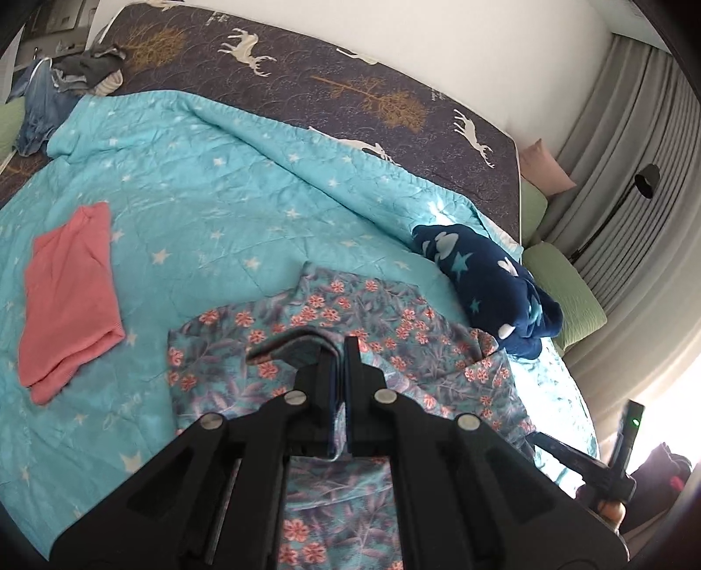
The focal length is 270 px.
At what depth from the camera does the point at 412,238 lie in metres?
0.635

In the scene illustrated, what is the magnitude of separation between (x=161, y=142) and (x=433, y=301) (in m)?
0.666

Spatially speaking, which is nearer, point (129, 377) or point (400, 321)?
point (129, 377)

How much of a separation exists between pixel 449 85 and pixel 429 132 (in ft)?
1.101

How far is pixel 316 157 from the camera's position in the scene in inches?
23.48

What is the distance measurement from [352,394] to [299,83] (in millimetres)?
868

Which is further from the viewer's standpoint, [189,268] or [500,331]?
[500,331]

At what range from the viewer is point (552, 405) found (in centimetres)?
34.3

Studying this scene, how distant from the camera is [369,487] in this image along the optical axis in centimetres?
16.4

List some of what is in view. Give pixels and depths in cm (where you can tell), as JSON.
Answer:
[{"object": "navy star fleece", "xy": [486, 280], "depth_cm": 38.0}, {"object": "floral garment", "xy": [394, 333], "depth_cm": 31.3}, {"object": "folded pink cloth", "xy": [70, 293]}, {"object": "turquoise star quilt", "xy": [228, 210], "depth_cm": 40.2}]

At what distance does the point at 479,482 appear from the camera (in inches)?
1.64

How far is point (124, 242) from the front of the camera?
28.2 cm

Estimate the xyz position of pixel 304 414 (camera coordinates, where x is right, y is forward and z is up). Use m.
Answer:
(-0.011, 0.074, -0.041)

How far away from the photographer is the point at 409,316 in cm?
34.6

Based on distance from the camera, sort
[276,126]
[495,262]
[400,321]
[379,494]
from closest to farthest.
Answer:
1. [379,494]
2. [400,321]
3. [495,262]
4. [276,126]

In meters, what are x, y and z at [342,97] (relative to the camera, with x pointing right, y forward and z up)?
(0.007, 0.715, 0.574)

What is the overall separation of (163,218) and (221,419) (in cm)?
37.3

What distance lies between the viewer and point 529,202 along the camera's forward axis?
1033 millimetres
